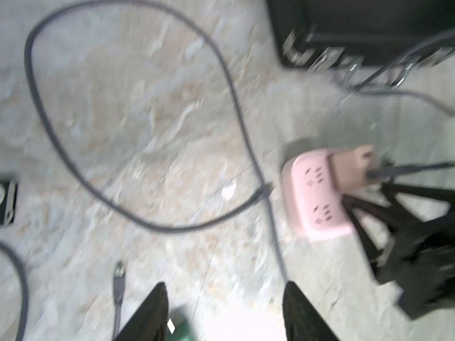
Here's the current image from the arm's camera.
(1) Were the pink power strip at (313, 195) and the green adapter at (182, 338) swapped, would the camera then see the green adapter at (182, 338) to the left or right of the pink power strip at (313, 195)?
Solution: Right
(2) With x counting up from the image's left edge, would assigning the loose plug at (119, 272)'s x to the pink power strip at (313, 195) by mistake give an x that is too small or too large?
Solution: Too small
(3) Would nudging the camera rightward bring the loose plug at (119, 272) closer to the middle of the view?
Solution: No
